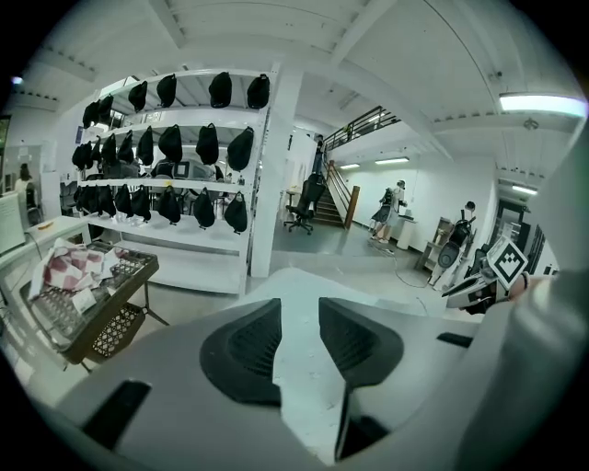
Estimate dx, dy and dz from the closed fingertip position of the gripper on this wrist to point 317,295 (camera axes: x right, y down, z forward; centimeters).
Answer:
(7.4, 20.6, 43.5)

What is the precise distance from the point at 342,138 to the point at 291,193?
156.75 inches

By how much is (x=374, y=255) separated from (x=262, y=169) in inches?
85.38

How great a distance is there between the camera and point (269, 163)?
4.108 feet

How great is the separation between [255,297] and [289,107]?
164.5 cm

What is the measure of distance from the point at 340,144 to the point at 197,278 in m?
5.828

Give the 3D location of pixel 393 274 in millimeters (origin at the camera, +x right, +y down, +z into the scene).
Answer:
(1775, 767, 2218)

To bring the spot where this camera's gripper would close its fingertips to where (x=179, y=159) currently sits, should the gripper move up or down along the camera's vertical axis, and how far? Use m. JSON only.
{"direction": "up", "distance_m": 0.543}

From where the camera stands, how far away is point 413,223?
9.003 feet

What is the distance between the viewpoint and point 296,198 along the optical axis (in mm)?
2838

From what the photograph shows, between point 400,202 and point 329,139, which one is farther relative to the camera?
point 329,139

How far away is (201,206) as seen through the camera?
2.465 ft

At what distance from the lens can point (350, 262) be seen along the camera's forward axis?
205.3cm

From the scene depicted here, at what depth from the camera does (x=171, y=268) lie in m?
1.099

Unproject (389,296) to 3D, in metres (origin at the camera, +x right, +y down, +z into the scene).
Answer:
(1.271, 0.875, 1.612)

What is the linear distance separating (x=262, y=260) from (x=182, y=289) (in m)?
0.889

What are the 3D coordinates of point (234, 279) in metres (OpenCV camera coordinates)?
(-0.596, 0.437, 1.219)

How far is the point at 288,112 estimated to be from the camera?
113.9 centimetres

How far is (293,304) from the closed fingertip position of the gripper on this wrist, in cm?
42.7

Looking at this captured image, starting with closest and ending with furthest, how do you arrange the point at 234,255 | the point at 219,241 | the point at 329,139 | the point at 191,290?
the point at 219,241, the point at 191,290, the point at 234,255, the point at 329,139

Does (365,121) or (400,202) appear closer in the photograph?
(400,202)

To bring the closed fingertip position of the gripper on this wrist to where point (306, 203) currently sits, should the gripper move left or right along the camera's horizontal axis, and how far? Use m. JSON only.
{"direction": "right", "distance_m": 0.168}

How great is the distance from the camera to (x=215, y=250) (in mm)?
1624

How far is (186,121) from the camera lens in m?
0.607

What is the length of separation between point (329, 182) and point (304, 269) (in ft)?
13.802

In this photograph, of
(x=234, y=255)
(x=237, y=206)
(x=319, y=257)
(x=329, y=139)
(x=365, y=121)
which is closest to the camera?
(x=237, y=206)

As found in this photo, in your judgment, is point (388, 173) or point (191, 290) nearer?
point (191, 290)
